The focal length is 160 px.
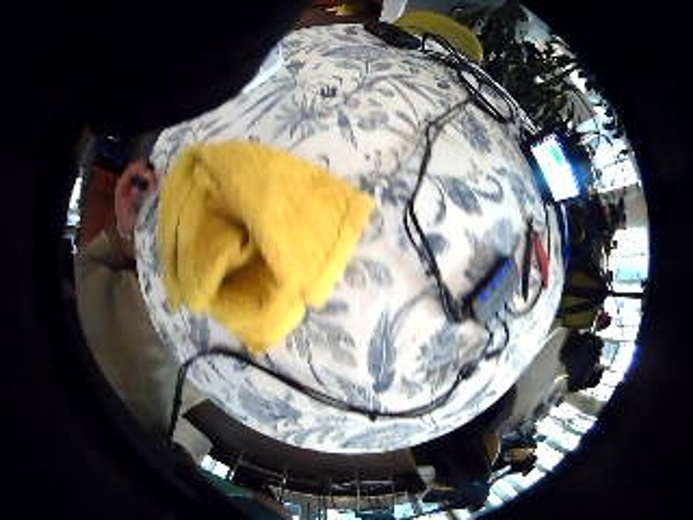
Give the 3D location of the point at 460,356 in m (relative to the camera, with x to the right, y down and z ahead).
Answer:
(0.133, 0.130, 0.153)

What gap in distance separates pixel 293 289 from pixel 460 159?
0.229 meters

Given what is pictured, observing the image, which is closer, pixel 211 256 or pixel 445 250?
pixel 211 256

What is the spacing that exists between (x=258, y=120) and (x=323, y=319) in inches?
9.51

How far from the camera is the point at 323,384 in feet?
0.474

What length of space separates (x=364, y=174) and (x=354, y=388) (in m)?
0.229

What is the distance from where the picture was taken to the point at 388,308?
152 mm

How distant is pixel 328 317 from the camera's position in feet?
0.489

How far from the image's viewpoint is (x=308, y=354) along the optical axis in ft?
0.478

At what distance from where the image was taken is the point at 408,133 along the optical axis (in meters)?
0.156

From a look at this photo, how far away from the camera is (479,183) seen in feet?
0.529

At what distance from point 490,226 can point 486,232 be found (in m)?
0.013

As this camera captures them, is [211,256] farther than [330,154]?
No

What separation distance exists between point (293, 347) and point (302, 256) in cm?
10.2

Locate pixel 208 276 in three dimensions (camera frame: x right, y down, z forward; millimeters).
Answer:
(-104, 19, 93)

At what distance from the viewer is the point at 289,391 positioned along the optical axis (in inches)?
5.49

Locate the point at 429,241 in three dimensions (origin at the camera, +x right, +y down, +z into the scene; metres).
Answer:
(0.080, -0.009, 0.157)

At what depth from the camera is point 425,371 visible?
151mm

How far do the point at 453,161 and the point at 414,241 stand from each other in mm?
114

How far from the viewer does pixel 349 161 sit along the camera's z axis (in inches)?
5.99
